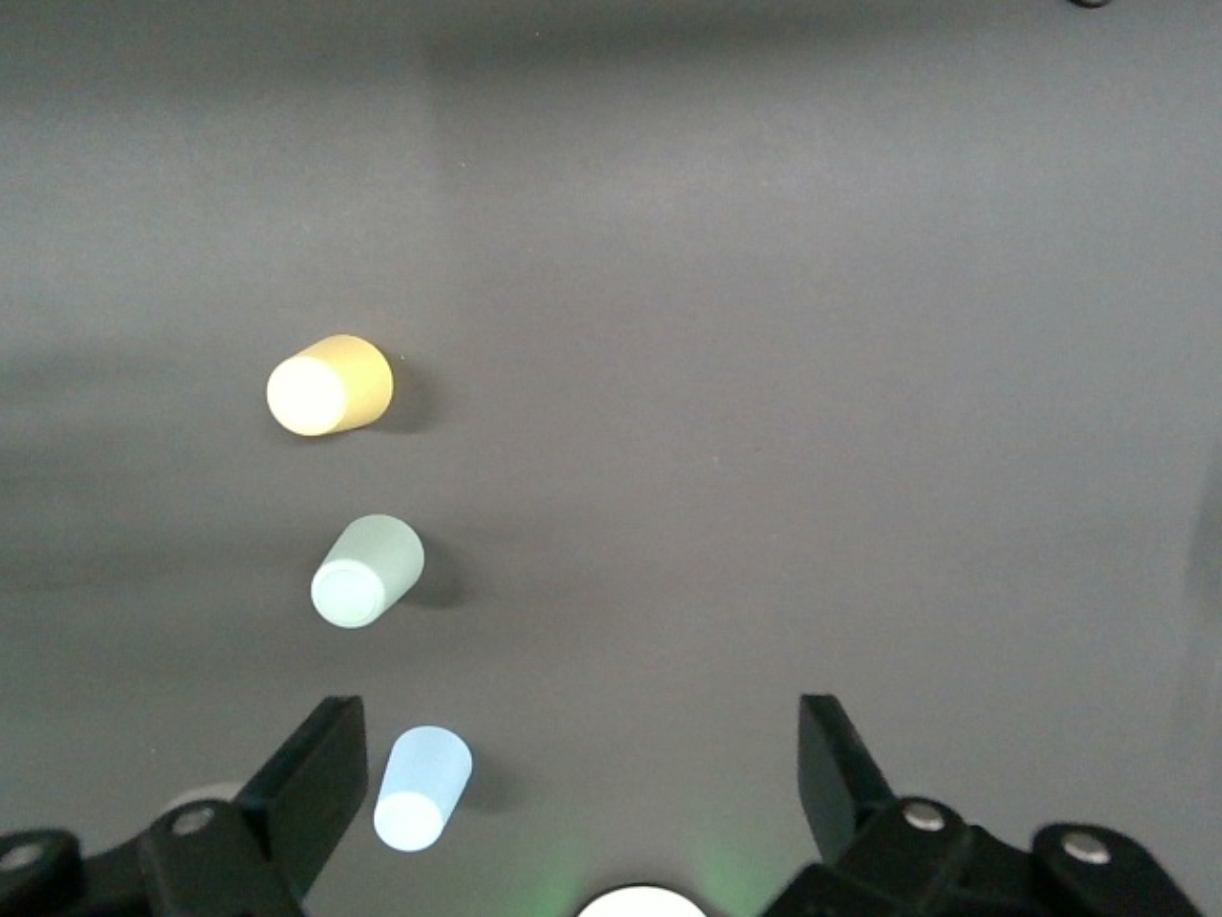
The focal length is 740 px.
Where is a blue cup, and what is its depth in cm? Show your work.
Location: (422, 788)
Opposite edges: (402, 850), (442, 728)
Apparent size = √((442 - 402)² + (850 - 728)²) = 128 px
True size ≈ 10.5 cm
Distance = focal length · true size / apparent size = 740 · 10.5 / 128 = 60.7 cm
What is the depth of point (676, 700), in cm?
67.9
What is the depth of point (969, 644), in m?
0.670
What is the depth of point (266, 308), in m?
0.590
